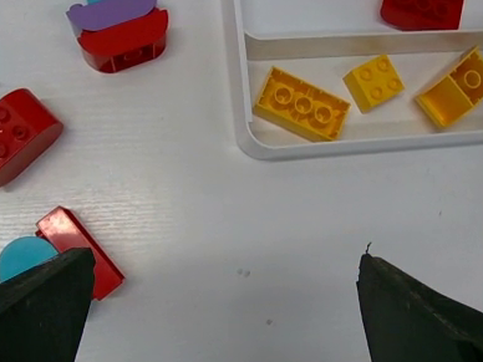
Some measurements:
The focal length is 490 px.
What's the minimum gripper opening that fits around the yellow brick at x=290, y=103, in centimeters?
About 3.7 centimeters.

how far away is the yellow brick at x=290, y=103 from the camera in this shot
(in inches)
Close to 14.1 inches.

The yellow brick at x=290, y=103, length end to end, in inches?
It's about 2.6 inches long.

